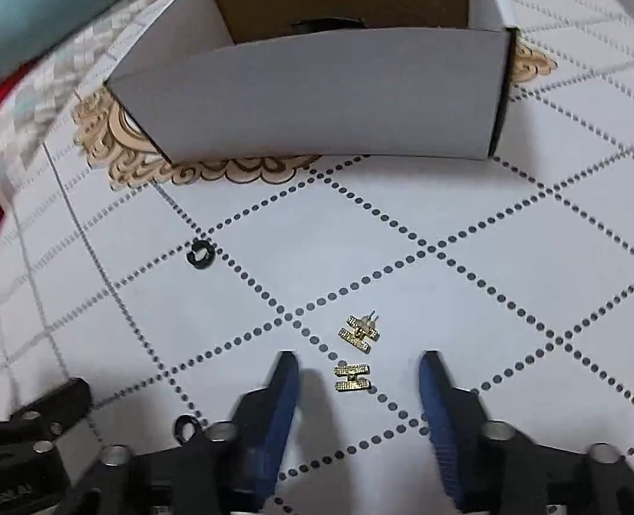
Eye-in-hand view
I need to know which is nearer the camera, the spot at pixel (x=311, y=53) or the spot at pixel (x=365, y=109). Use a full sentence. Of the spot at pixel (x=311, y=53) and the spot at pixel (x=365, y=109), the shallower in depth is the spot at pixel (x=311, y=53).
Tell me how far into the scene the spot at pixel (x=336, y=40) sits, measured from the camera. Give it in millimetres. Use a full sentence. From the viewpoint of this photo, the spot at pixel (x=336, y=40) is 110 millimeters away.
Distance from the spot at pixel (x=631, y=333) to the spot at pixel (x=633, y=67) (millimetres)? Use a full sentence. Between the spot at pixel (x=633, y=67) and the spot at pixel (x=631, y=333), the distance is 193 millimeters.
what depth is the spot at pixel (x=631, y=333) at
Give it in millimetres. Use a full sentence. From where the picture was taken, the spot at pixel (x=631, y=333) is about 103 millimeters away.
